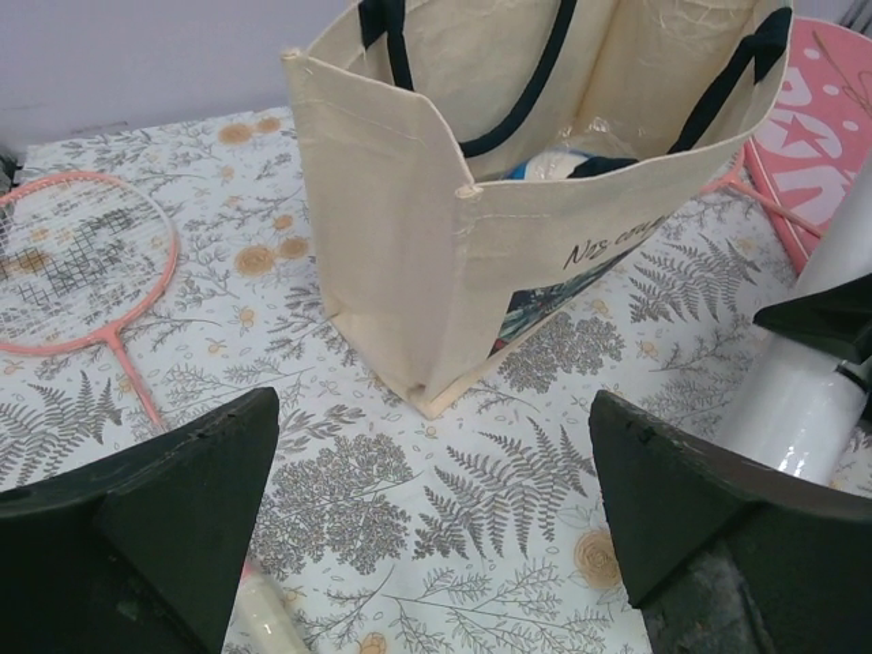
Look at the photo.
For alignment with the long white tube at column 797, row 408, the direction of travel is right.
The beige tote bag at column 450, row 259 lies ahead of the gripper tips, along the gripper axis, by 12.4 cm.
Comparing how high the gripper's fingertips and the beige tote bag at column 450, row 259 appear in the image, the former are lower.
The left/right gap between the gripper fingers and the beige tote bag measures 0.7 cm right.
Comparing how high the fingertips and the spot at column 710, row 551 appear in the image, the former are higher.
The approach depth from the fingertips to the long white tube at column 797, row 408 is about 9.5 cm.
